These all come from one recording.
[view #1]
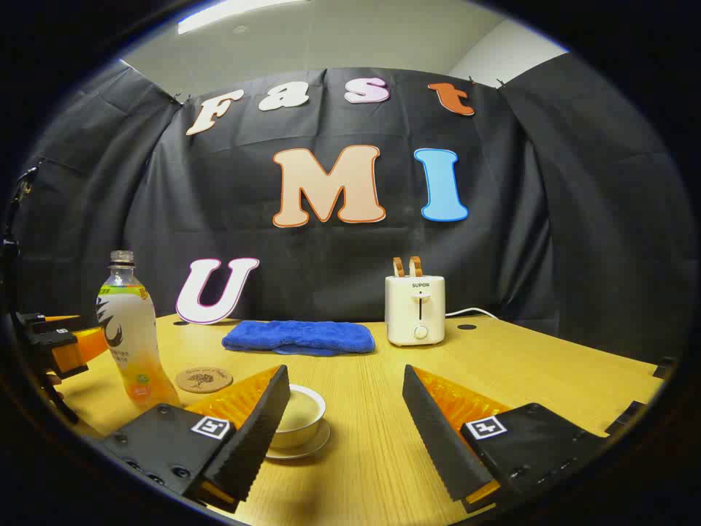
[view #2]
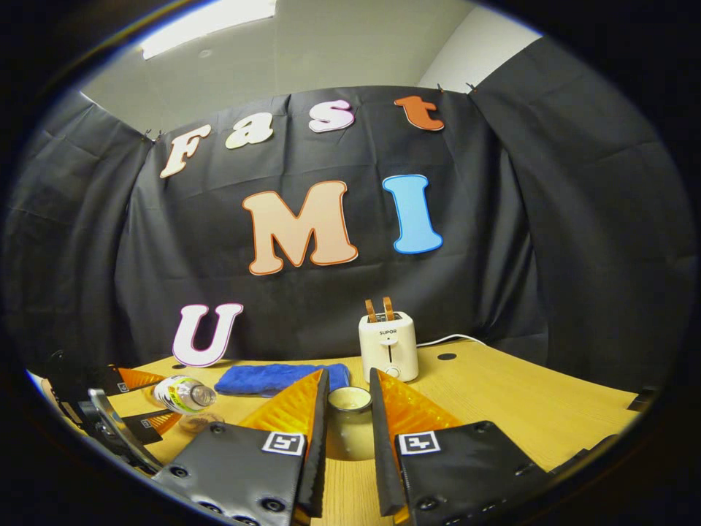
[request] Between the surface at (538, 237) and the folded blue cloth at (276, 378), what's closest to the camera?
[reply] I'd say the folded blue cloth at (276, 378).
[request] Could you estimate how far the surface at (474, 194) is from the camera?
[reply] I'd estimate 70.5 centimetres.
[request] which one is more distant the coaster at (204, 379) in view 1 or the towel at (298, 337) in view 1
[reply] the towel
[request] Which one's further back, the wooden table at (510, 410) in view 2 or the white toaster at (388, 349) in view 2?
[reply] The white toaster is further away.
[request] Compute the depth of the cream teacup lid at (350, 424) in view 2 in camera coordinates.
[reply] The depth is 9.5 centimetres.
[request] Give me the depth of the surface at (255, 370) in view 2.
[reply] Its depth is about 54.1 centimetres.
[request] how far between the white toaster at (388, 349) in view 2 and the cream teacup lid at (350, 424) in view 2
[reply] About 38.4 centimetres, straight-line.
